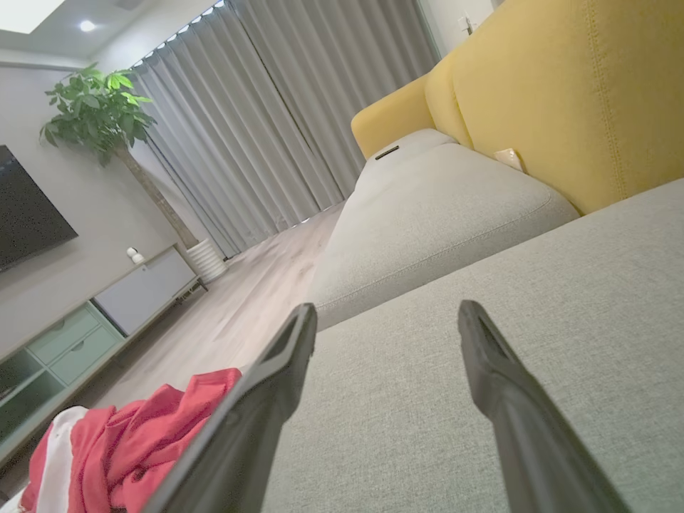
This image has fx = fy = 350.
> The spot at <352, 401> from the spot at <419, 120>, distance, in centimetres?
Best guess: 268.1 cm.
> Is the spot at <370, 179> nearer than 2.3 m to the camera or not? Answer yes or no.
Yes
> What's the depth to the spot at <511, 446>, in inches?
I'd say 2.5 in.
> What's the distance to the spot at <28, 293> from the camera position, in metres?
The spot at <28, 293> sits about 2.280 m away.
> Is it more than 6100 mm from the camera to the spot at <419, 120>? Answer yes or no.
No
